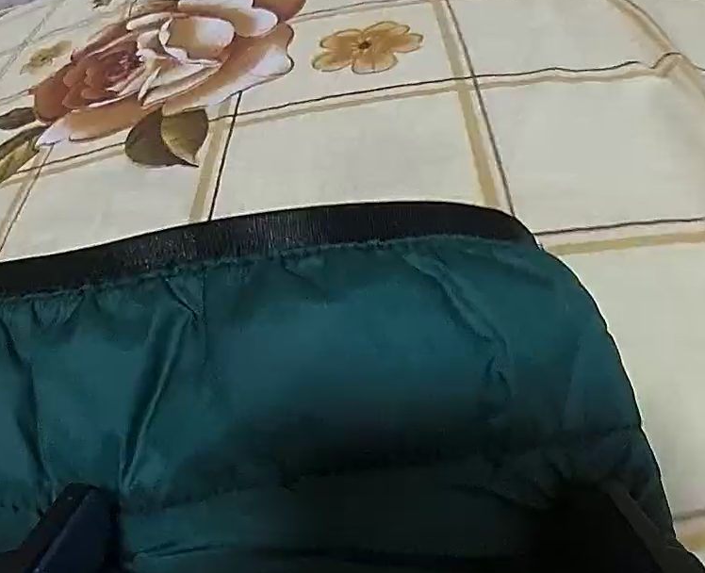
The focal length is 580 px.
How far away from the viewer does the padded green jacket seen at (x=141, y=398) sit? 12.1 centimetres
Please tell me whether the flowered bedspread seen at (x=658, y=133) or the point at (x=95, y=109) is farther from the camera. the point at (x=95, y=109)
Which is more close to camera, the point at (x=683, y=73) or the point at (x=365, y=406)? the point at (x=365, y=406)
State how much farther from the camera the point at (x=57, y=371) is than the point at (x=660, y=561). 5.1 centimetres
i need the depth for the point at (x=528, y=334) 11.9 centimetres
